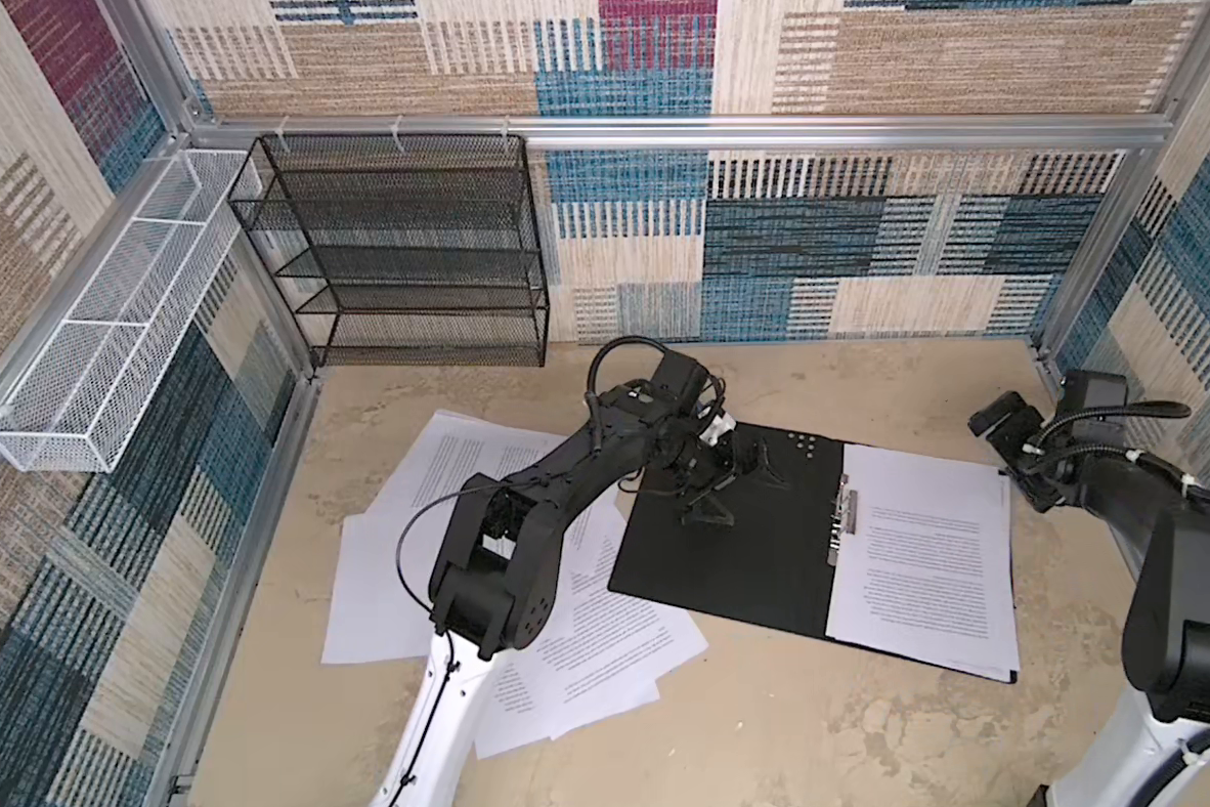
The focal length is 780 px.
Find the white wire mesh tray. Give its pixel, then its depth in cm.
(198, 207), 91.6 cm
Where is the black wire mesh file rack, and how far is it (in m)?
(387, 247), 1.121 m
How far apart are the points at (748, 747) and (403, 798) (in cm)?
37.9
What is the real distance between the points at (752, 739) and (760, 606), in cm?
15.8
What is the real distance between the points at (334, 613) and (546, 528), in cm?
48.3
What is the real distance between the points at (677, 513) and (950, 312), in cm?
59.2
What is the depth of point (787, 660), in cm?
91.3
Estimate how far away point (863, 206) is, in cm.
109.5
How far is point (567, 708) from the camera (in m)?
0.882
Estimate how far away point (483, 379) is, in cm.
120.0
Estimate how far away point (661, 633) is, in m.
0.936
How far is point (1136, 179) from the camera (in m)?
1.025
